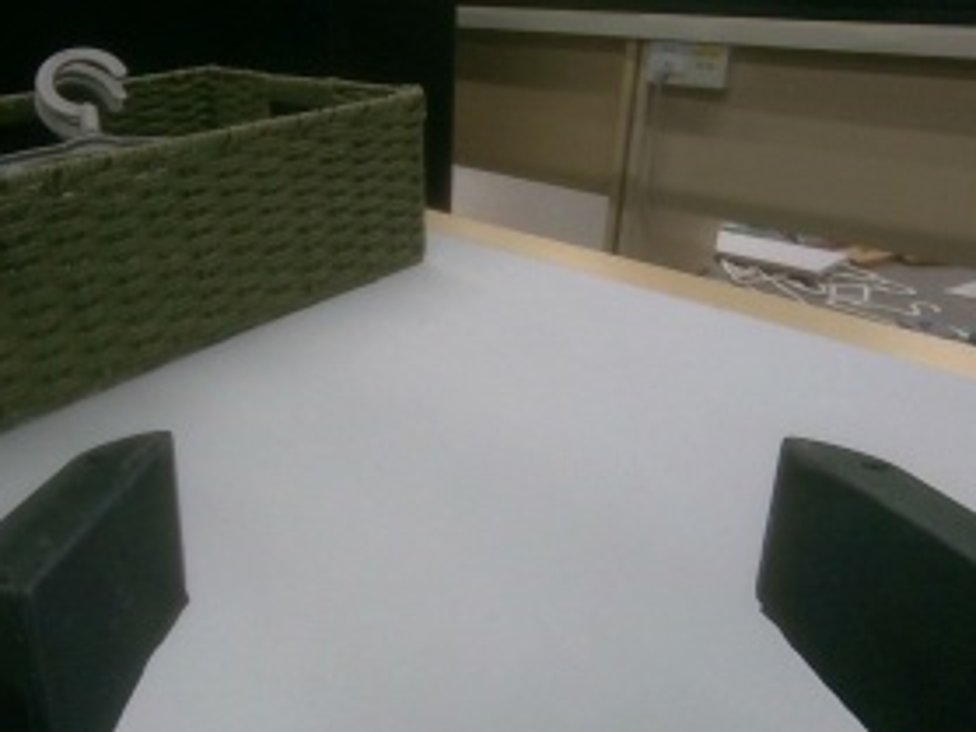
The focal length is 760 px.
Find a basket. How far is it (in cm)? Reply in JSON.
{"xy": [1, 288], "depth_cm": 35.7}
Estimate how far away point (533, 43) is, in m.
1.827
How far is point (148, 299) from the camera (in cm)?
41.6
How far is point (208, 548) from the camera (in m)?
0.305
